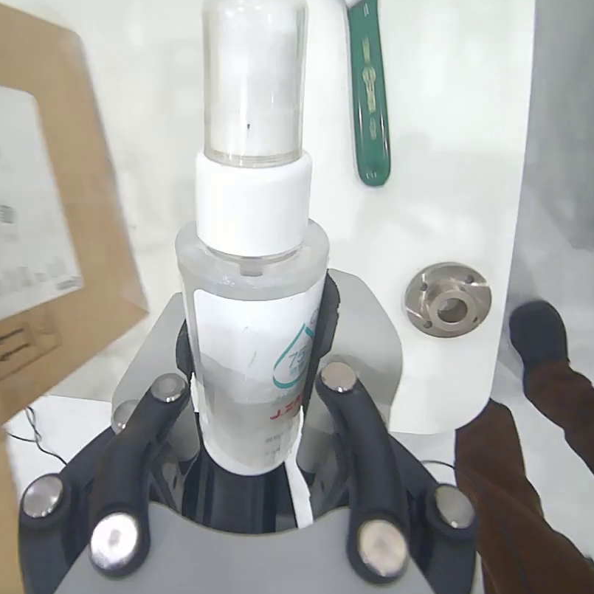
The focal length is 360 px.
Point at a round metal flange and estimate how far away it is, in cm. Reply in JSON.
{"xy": [449, 299], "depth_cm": 23.6}
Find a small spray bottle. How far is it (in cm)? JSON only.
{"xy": [251, 254], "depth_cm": 8.2}
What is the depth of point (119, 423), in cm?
8.2
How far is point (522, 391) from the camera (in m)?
0.85
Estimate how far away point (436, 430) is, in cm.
29.2
